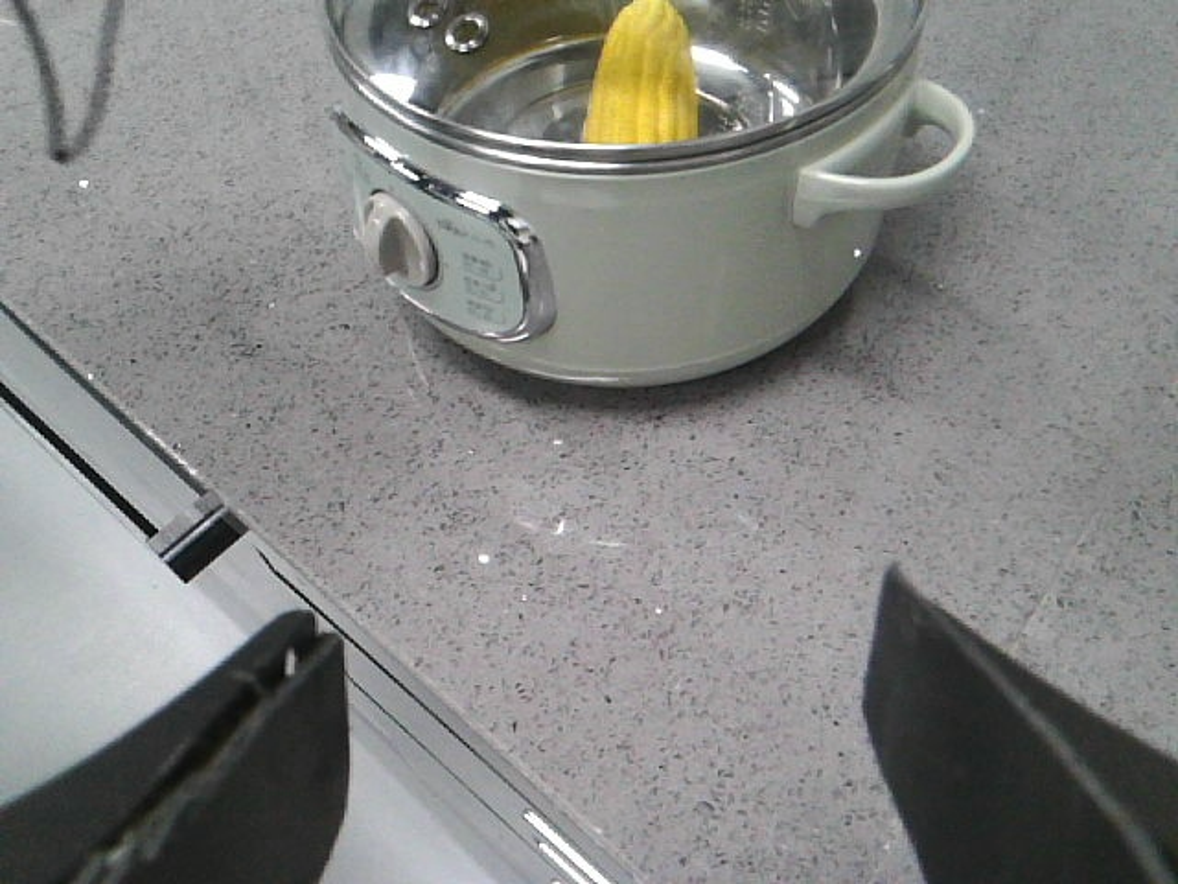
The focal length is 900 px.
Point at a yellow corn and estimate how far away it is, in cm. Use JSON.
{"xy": [643, 76], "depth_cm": 39.7}
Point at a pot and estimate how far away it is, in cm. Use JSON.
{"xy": [700, 242], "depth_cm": 32.2}
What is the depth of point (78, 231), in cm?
49.0
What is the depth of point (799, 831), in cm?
30.3
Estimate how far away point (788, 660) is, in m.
0.337
